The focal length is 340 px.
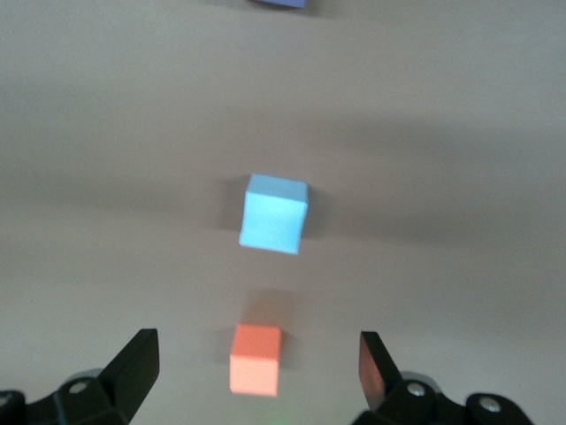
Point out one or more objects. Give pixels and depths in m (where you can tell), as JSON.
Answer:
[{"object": "purple block", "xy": [279, 4]}, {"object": "orange block", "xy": [255, 359], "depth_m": 0.431}, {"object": "blue block", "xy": [273, 214], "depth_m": 0.345}]

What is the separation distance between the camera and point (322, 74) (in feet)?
1.126

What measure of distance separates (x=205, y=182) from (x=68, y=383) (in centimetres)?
30.1

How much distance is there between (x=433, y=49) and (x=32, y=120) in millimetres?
426

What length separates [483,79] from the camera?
0.340 meters

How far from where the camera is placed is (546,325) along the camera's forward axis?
0.465 m

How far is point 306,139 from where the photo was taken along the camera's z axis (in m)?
0.371

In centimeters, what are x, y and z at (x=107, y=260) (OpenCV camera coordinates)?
(-23.1, 6.1, 44.1)

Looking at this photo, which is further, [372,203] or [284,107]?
[372,203]

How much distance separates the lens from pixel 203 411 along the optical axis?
56.1cm

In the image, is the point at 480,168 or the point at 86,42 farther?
the point at 480,168

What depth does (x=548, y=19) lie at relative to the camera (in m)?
0.318

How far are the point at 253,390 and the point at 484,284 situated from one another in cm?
33.3

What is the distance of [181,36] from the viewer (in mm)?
332

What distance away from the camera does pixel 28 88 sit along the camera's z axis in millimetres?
355

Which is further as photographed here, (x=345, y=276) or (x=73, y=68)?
(x=345, y=276)

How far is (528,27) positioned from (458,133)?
109 millimetres

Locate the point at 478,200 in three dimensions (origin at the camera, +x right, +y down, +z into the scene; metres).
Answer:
(0.224, -0.015, 0.394)
